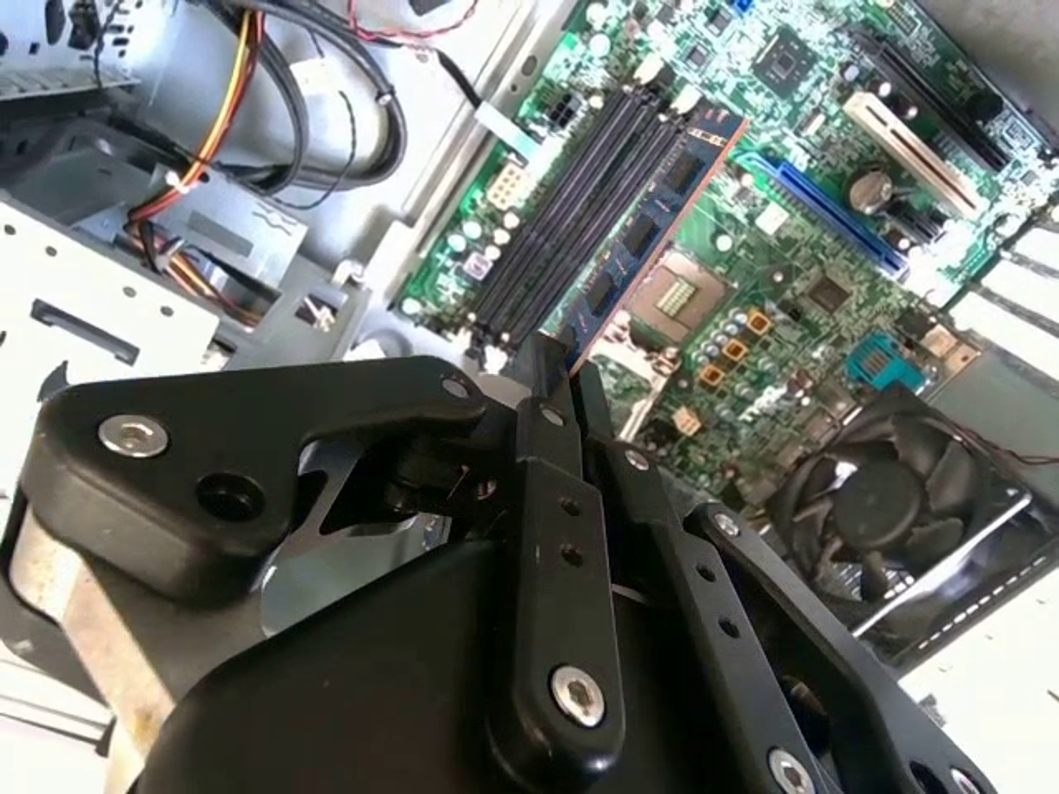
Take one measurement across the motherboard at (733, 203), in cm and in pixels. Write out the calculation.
Physical size ≈ 25.1 cm
Edges: (535, 86), (965, 341)
Apparent size = √((965 − 535)² + (341 − 86)²) = 500 px
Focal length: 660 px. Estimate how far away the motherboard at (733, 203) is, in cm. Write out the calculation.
Distance from the camera = focal length × physical size ÷ apparent size = 660 × 25.1 ÷ 500 = 33.1 cm
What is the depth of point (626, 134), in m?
0.296
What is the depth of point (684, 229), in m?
0.323
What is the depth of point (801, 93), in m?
0.295
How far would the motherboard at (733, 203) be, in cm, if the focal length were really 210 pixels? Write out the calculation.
Distance from the camera = focal length × physical size ÷ apparent size = 210 × 25.1 ÷ 500 = 10.5 cm
